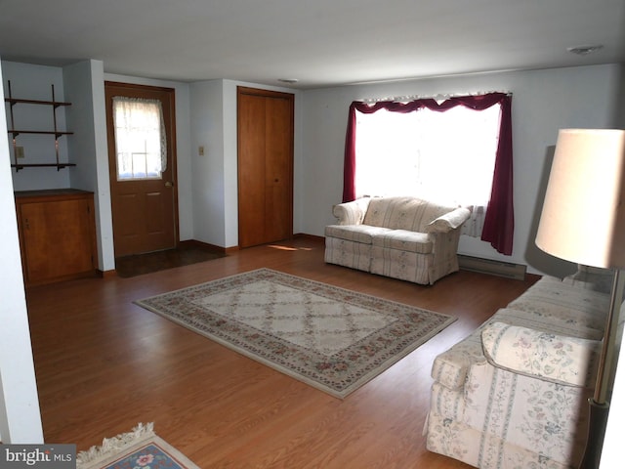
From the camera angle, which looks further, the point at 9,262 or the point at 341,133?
the point at 341,133

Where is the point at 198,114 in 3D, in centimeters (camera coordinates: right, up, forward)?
(-158, 166, 630)

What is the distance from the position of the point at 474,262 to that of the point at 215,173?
3530mm

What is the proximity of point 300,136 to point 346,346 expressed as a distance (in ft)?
14.5

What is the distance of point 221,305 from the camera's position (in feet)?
13.7

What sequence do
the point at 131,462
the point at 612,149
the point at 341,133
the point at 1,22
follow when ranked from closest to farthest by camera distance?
1. the point at 612,149
2. the point at 131,462
3. the point at 1,22
4. the point at 341,133

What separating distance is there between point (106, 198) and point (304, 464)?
12.8 ft

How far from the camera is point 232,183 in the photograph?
244 inches

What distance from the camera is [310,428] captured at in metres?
2.42

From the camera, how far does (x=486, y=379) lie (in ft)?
6.46

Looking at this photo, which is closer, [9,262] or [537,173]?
[9,262]

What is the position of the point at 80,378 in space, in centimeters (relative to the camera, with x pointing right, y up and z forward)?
(-146, -91, 287)

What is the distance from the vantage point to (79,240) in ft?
16.3

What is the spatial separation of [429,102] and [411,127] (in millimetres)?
402

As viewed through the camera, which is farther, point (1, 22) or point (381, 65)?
point (381, 65)

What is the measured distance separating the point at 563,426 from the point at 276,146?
5.58 metres

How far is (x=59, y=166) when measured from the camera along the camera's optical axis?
5.20m

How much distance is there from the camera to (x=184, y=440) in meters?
2.29

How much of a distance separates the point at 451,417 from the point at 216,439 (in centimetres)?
116

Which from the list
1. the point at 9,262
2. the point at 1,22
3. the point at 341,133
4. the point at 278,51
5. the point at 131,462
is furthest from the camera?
the point at 341,133

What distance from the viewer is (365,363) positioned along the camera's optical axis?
10.3ft

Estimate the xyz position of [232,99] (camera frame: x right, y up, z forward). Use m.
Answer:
(-1.05, 1.79, 6.01)

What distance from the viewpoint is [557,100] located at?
4773 millimetres
